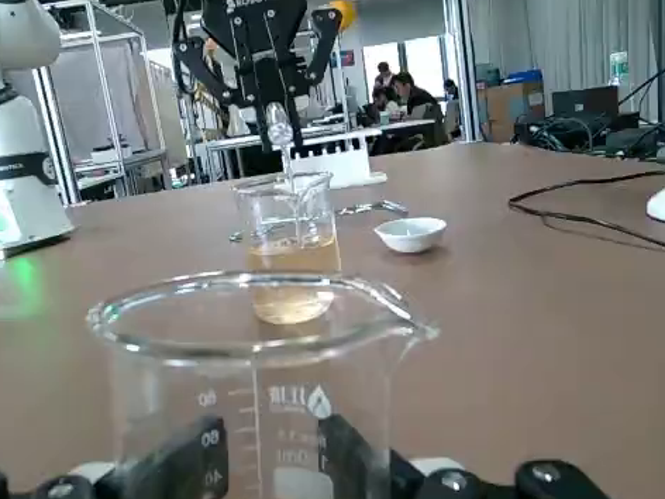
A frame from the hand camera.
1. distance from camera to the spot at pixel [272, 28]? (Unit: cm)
42.4
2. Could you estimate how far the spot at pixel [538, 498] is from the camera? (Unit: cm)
9.3
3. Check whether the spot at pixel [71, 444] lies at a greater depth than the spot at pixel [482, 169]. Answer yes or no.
no
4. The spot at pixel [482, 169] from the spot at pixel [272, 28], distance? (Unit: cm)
65.8
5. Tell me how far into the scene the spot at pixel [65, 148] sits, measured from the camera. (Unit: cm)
150.4
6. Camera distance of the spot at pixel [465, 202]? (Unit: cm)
73.3
